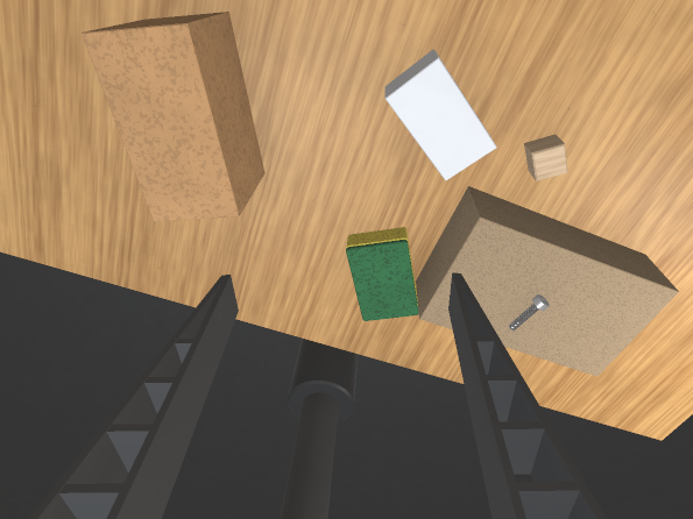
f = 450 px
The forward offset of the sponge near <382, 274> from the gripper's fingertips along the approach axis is twenty-eight centimetres.
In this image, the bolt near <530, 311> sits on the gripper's right.
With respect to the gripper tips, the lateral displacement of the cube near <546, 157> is seventeen centimetres to the right.
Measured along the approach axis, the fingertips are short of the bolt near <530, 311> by twenty-three centimetres.
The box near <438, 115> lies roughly twenty-seven centimetres from the fingertips.
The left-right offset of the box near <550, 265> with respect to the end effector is eighteen centimetres to the right.
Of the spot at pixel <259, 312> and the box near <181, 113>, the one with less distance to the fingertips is the box near <181, 113>.
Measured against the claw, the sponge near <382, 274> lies right.
